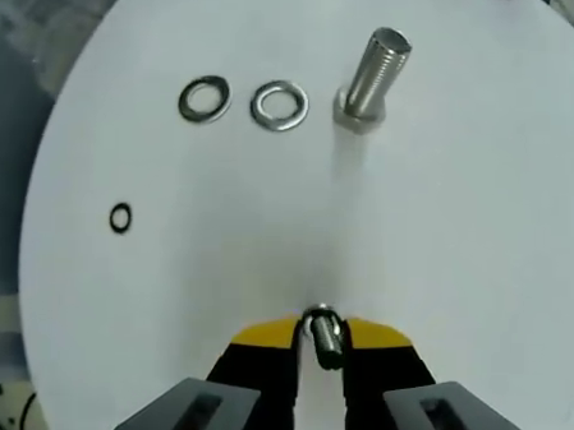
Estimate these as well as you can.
Pixel [133, 12] is how far from the camera, in cm?
Answer:
17.5
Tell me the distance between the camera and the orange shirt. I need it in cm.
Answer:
no orange shirt in view
Could you estimate how far the large bolt is from the camera, in cm?
Answer:
11.5
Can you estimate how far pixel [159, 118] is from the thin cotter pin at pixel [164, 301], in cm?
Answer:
thin cotter pin not visible
What's the range from the camera to pixel [517, 294], in cm?
Answer:
13.9
camera to the large washers at pixel [203, 98] distance pls
I need it in cm.
Answer:
15.8
